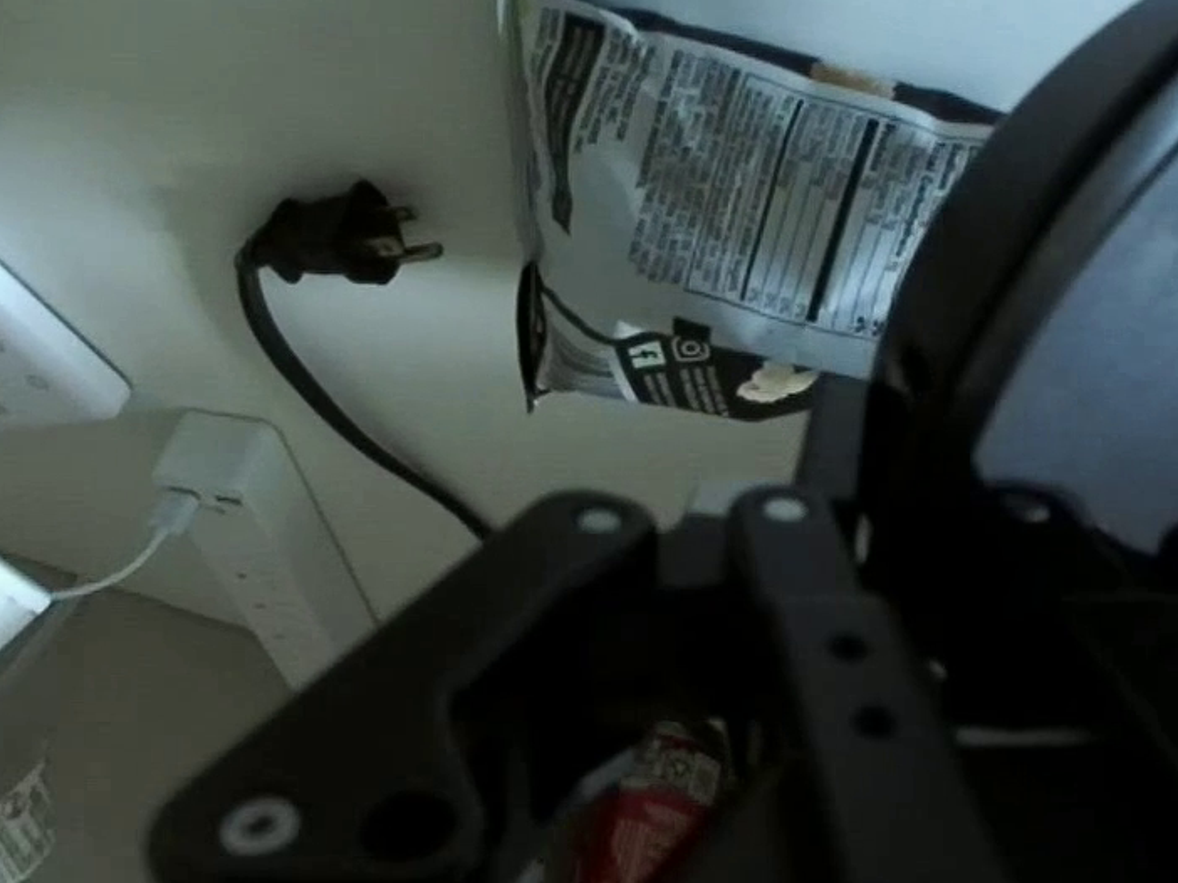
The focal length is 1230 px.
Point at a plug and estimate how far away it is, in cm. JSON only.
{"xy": [333, 234], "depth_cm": 37.8}
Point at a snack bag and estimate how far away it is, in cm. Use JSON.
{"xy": [739, 187], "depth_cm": 29.1}
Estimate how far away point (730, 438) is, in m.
0.423
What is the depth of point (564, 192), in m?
0.312
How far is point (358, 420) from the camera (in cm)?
48.9
